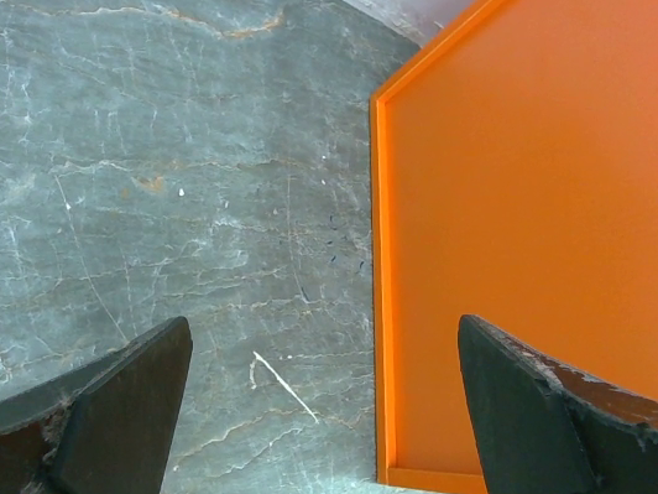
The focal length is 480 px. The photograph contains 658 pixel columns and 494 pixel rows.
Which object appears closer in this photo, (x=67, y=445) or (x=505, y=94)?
(x=67, y=445)

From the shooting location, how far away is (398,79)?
442mm

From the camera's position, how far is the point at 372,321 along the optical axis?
1.295 ft

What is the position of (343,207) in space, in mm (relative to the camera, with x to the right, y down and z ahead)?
(12, -34, 415)

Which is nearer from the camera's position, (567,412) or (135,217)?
(567,412)

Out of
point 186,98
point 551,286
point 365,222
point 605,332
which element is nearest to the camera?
point 605,332

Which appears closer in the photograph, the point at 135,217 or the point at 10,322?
the point at 10,322

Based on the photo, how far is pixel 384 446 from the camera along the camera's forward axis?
13.92 inches

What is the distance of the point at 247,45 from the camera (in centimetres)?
41.3

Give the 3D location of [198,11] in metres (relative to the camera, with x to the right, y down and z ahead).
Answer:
(-0.106, -0.191, 0.396)

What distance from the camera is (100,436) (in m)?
0.094

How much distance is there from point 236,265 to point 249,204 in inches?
1.97

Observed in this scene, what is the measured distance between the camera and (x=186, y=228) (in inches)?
13.10

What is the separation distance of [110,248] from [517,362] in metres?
0.270

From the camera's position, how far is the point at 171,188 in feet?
1.103

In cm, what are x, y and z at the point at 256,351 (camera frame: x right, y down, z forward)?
(-5.0, 7.2, 33.3)

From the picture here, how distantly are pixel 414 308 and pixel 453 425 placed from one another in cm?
9.2

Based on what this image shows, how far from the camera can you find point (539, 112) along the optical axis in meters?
0.311

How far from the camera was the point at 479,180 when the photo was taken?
0.344 metres

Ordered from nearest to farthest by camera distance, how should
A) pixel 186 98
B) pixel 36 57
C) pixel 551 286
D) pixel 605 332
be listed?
1. pixel 605 332
2. pixel 551 286
3. pixel 36 57
4. pixel 186 98

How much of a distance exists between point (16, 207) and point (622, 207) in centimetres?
33.8

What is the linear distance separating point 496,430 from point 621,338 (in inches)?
6.66

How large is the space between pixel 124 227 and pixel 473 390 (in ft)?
0.835
